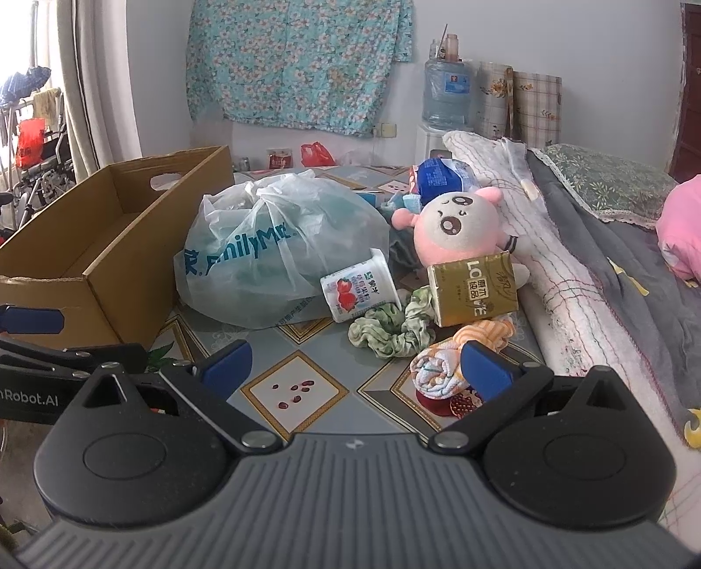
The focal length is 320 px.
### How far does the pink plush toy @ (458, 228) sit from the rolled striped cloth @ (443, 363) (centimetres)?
Somewhere around 13.9 centimetres.

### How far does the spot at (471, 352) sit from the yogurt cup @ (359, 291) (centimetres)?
Somewhere around 20.5 centimetres.

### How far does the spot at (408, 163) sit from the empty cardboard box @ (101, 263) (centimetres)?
Somewhere around 199.5 centimetres.

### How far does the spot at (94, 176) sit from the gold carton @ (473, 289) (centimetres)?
Somewhere around 68.9 centimetres.

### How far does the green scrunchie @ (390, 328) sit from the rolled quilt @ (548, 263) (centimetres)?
Somewhere around 20.5 centimetres.

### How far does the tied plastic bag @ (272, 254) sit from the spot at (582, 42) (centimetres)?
Somewhere around 252.1 centimetres.

